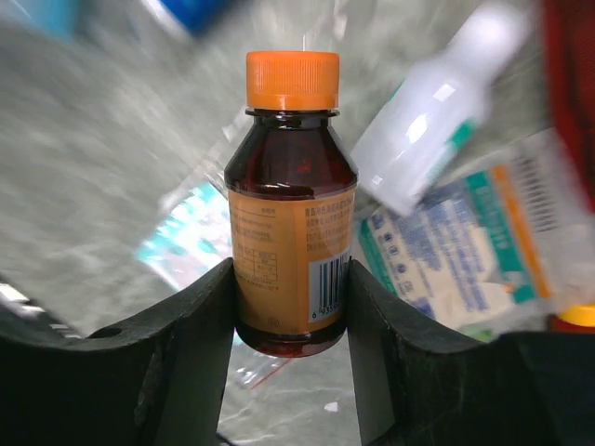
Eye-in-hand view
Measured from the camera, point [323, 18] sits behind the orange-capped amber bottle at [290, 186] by 9.0 centimeters.
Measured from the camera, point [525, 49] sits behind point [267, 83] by 9.6 centimeters.
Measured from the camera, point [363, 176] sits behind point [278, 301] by 5.9 centimeters.
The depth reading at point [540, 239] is 19.9 centimeters.
